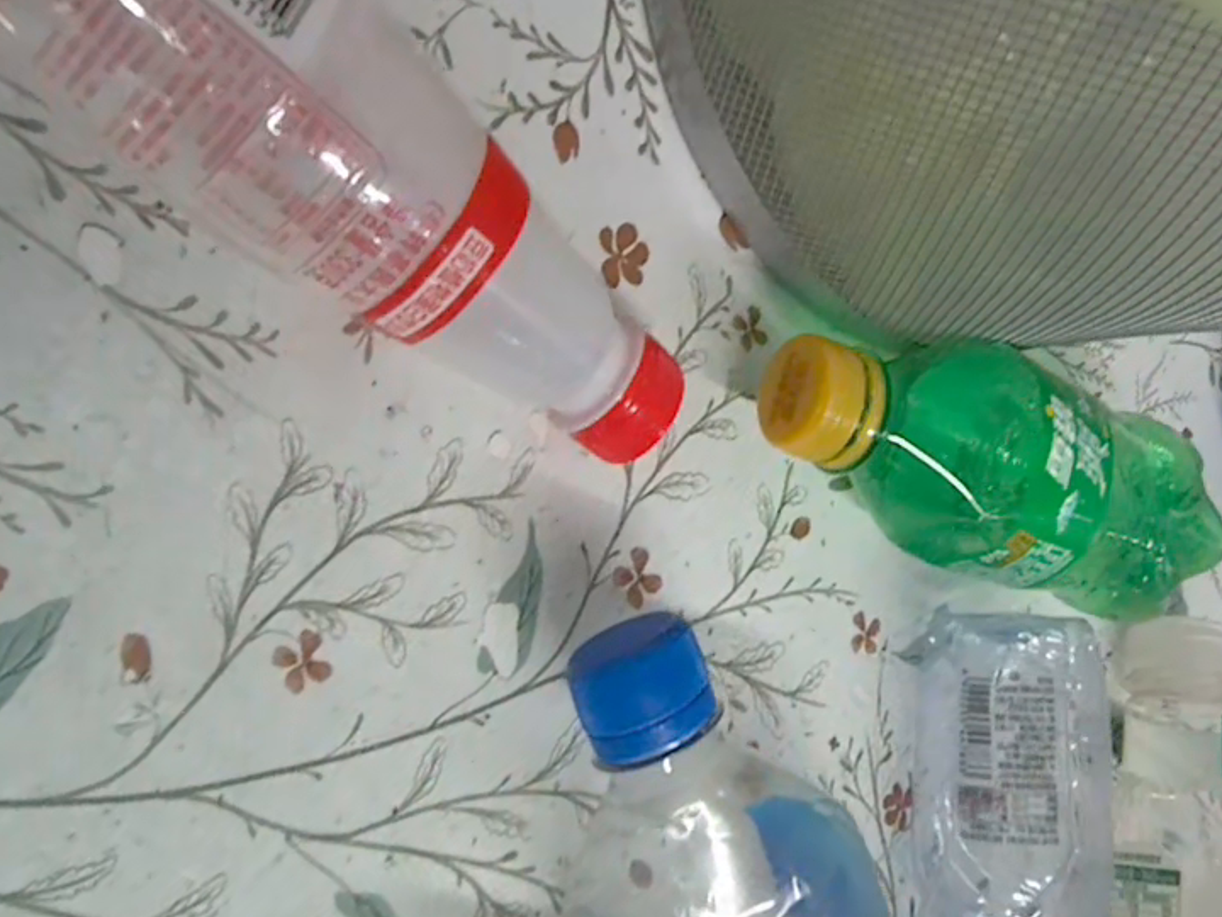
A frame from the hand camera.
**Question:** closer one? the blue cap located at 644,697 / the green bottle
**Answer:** The blue cap.

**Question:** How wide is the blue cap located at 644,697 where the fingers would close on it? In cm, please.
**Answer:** Approximately 2.9 cm.

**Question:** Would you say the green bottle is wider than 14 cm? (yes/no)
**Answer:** No.

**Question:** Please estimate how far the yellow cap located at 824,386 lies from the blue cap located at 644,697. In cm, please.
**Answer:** Approximately 8.6 cm.

